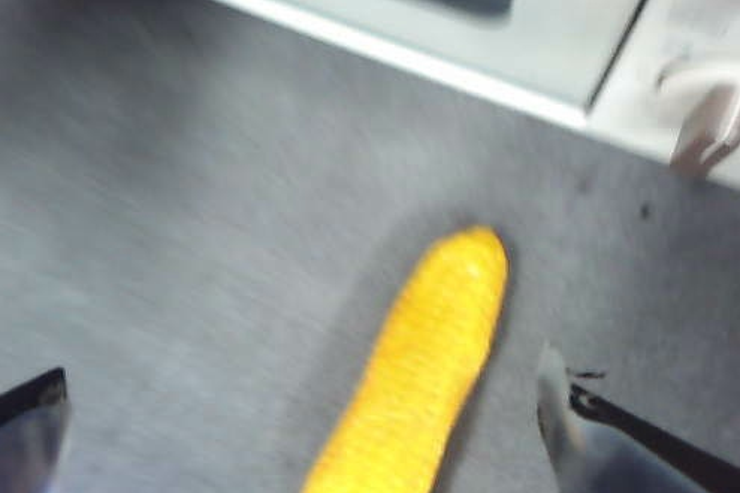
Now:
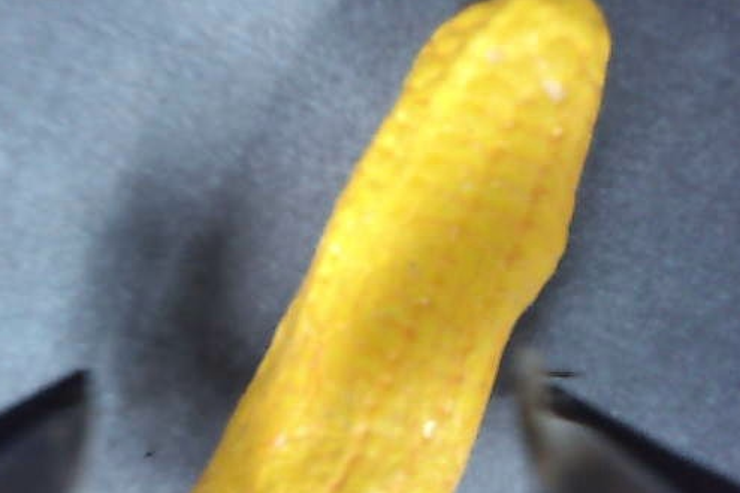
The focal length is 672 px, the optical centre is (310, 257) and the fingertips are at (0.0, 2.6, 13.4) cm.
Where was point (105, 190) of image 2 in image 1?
[270, 343]
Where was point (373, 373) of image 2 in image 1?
[396, 391]
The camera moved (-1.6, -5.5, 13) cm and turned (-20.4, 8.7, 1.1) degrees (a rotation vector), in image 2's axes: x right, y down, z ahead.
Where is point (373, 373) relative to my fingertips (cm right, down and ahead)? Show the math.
Same point in image 1: (396, 391)
Lens distortion: small
With the camera's turn undone = (396, 391) rotated by (20.4, -8.7, -1.1) degrees = (292, 148)
Shift in y = 148 − 373 = -225 px
Pixels from centre = 148 − 257 = -109 px
Depth = (focal length × move down − pixels from centre × move ahead) / shift = (672 × (-5.5) − (-109) × 13) / (-225) = (-3696 − (-1417)) / (-225) = -2279 / (-225) = 10.1 cm
Right of the camera = (x − centre x) × depth / focal length = (373 − 310) × 10.1 / 672 = 0.9 cm
Down from the camera = (y − centre y) × depth / focal length = (373 − 257) × 10.1 / 672 = 1.7 cm
From the fingertips = (right, down, depth) − fingertips = (0.9, 1.7, 10.1) − (0.0, 2.6, 13.4) = (0.9, -0.9, -3.3) cm
Would the fingertips close on that exact spot? no
